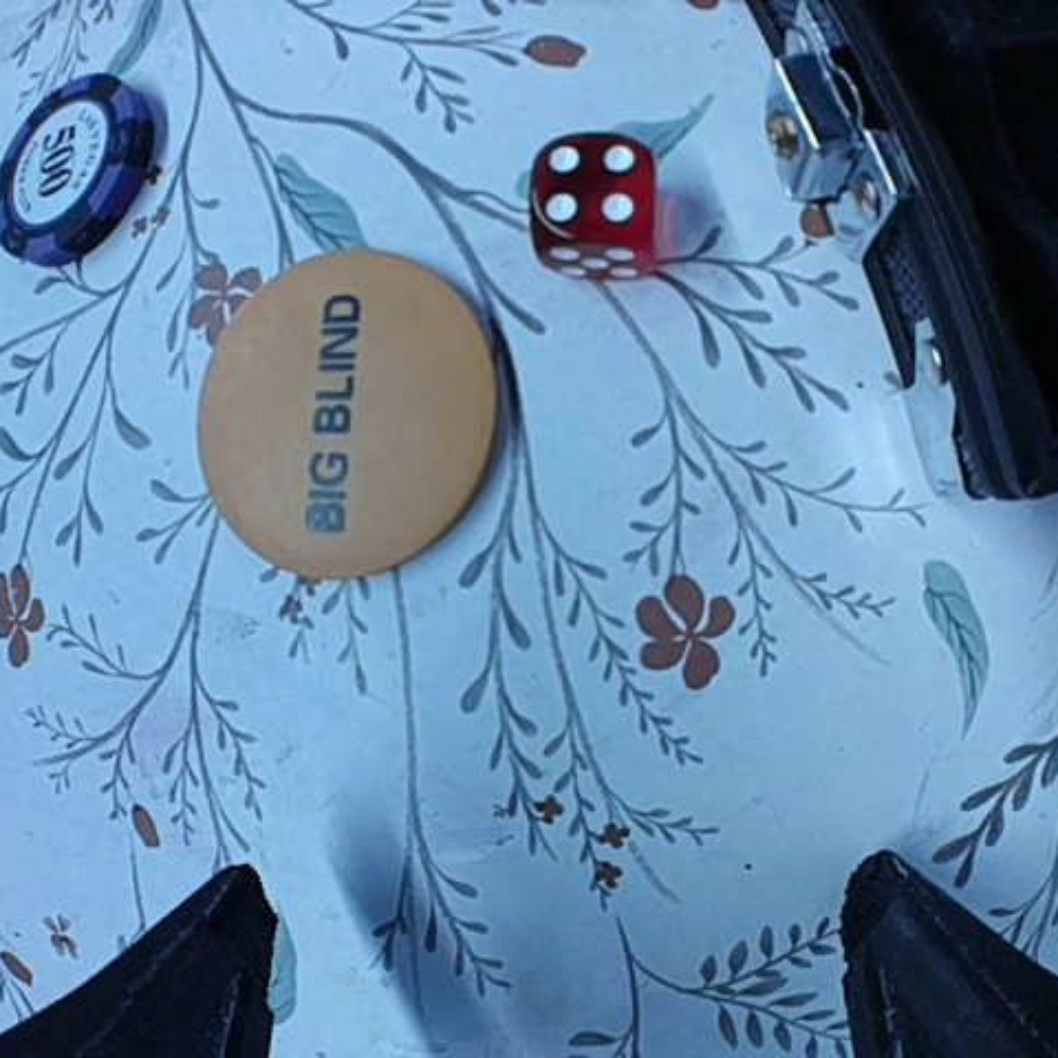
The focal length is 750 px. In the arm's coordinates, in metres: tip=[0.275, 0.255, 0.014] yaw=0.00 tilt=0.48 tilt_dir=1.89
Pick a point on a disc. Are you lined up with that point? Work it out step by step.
Disc: pixel (76, 164)
Spot straight below the gripper: (567, 882)
Gap right in the image ≈ -0.088 m
Gap up in the image ≈ 0.123 m
Image right, in the arm's axes = (cos(yaw), sin(yaw)) = (cos(0.00), sin(0.00)) = (1.000, 0.000)
Image up, in the arm's axes = (-sin(yaw), cos(yaw)) = (0.000, 1.000)
Move = gap right × image right + gap up × image up = -0.088 × (1.000, 0.000) + 0.123 × (0.000, 1.000) = (-0.088, 0.123) m
New position = tip + move = (0.275, 0.255) + (-0.088, 0.123) = (0.187, 0.378) m
Distance to move = √((-0.088)² + 0.123²) = 0.151 m
Lined up (within 0.02 m)? 0.151 ≥ 0.02, so no
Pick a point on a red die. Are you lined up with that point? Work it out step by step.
Red die: pixel (596, 177)
Spot straight below the gripper: (567, 882)
Gap right in the image ≈ 0.008 m
Gap up in the image ≈ 0.095 m
Image right, in the arm's axes = (cos(yaw), sin(yaw)) = (cos(0.00), sin(0.00)) = (1.000, 0.000)
Image up, in the arm's axes = (-sin(yaw), cos(yaw)) = (0.000, 1.000)
Move = gap right × image right + gap up × image up = 0.008 × (1.000, 0.000) + 0.095 × (0.000, 1.000) = (0.008, 0.095) m
New position = tip + move = (0.275, 0.255) + (0.008, 0.095) = (0.283, 0.350) m
Distance to move = √(0.008² + 0.095²) = 0.095 m
Lined up (within 0.02 m)? 0.095 ≥ 0.02, so no
